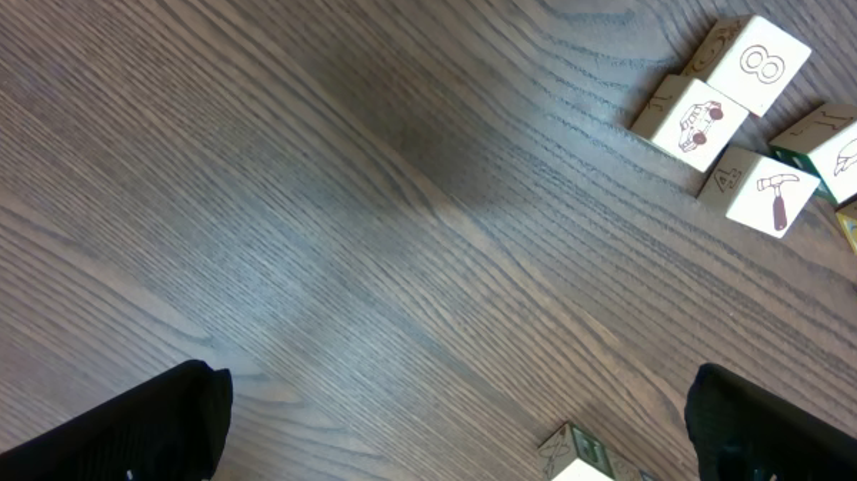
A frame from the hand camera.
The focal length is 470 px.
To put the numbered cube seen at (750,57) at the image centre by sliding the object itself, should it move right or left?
Left.
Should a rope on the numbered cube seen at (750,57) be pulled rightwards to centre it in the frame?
No.
